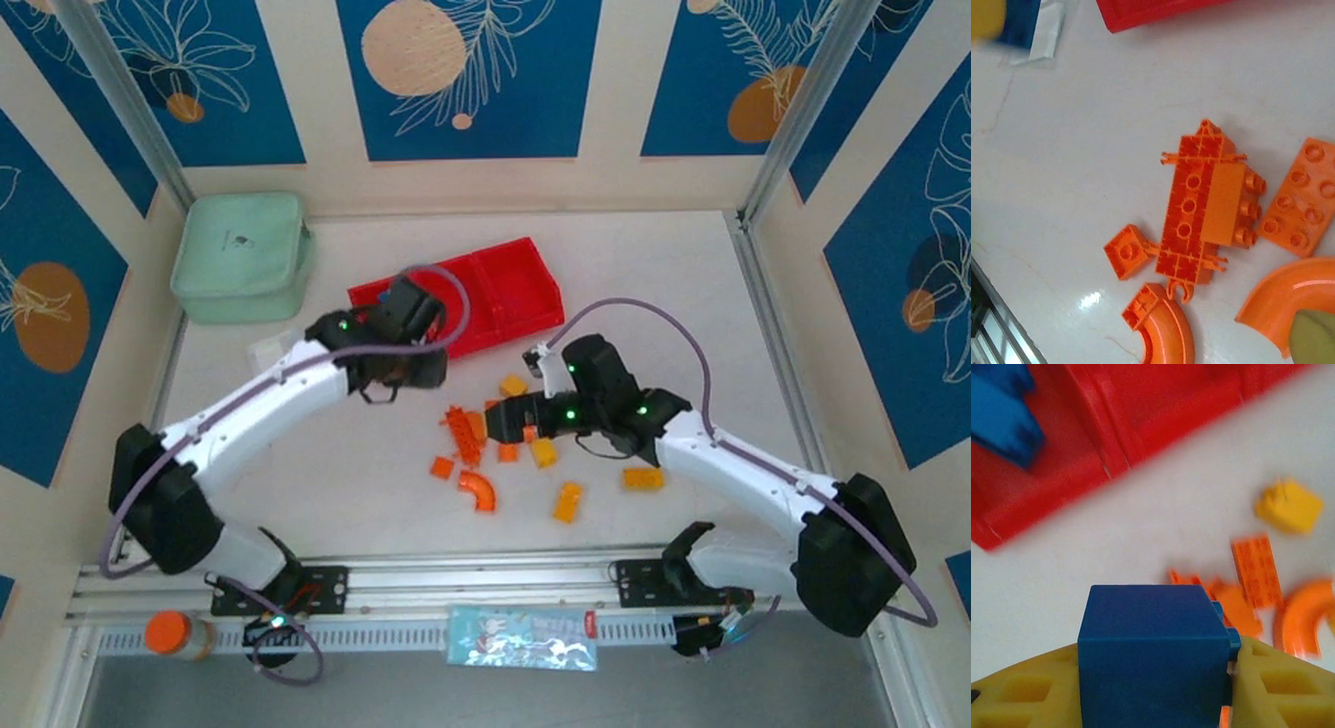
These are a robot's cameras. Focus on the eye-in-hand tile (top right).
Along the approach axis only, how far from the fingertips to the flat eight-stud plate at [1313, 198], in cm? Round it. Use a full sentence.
Along the gripper's pointing direction, the flat eight-stud plate at [1313, 198] lies ahead of the fingertips by 10 cm.

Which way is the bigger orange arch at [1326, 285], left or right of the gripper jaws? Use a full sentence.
Compared with the jaws, the bigger orange arch at [1326, 285] is off to the right.

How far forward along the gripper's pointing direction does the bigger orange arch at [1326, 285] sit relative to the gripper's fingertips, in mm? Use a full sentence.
Depth-wise, along the approach, the bigger orange arch at [1326, 285] lies in front of the fingers by 66 mm.

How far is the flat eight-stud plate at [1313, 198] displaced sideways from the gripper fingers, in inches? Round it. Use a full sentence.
The sideways correction needed to align the end effector with the flat eight-stud plate at [1313, 198] is 4 in to the right.

